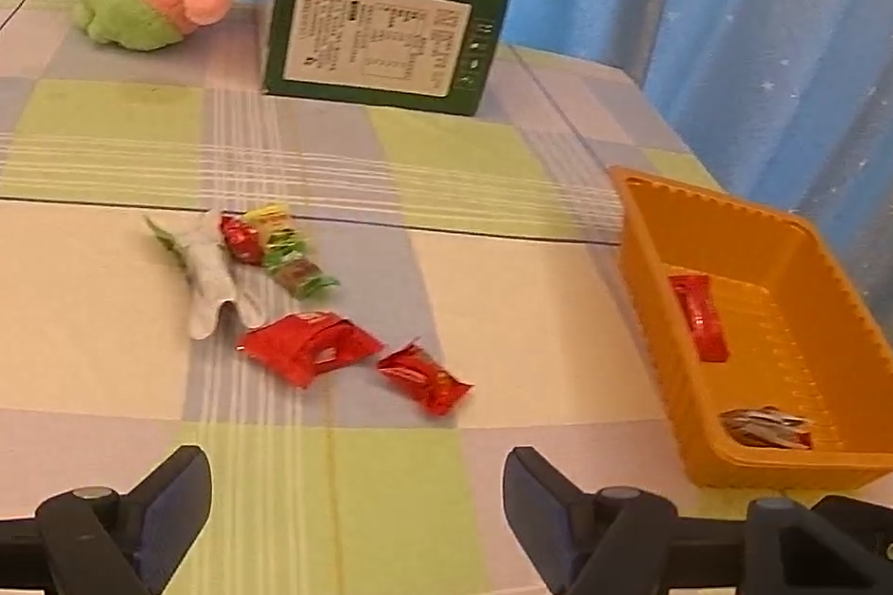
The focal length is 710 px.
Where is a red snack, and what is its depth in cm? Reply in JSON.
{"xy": [413, 370], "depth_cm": 39.2}
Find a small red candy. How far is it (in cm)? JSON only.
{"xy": [698, 301], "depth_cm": 46.4}
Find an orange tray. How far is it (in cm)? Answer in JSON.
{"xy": [808, 349], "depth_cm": 49.1}
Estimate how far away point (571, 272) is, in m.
0.514
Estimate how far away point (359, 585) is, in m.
0.304
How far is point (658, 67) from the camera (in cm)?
93.2
